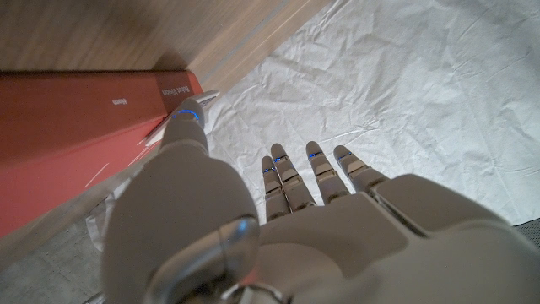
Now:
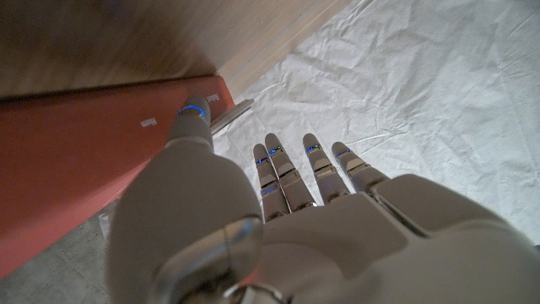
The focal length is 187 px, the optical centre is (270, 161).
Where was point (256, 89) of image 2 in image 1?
[239, 90]
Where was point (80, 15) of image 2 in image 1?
[60, 14]
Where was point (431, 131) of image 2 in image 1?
[399, 126]
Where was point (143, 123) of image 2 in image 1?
[114, 102]
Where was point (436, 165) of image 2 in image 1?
[406, 157]
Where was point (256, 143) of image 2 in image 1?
[240, 141]
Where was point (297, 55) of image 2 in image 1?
[275, 58]
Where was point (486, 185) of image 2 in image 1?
[451, 175]
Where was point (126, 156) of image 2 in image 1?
[99, 124]
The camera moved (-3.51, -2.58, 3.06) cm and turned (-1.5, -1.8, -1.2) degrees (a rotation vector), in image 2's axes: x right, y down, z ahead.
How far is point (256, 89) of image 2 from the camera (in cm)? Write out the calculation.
Same point in image 1: (239, 90)
Lens distortion: small, but non-square pixels can throw off triangulation
Estimated depth ≈ 54.3 cm
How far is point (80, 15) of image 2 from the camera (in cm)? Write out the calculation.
Same point in image 1: (60, 14)
Lens distortion: small, but non-square pixels can throw off triangulation
Estimated depth ≈ 5.7 cm
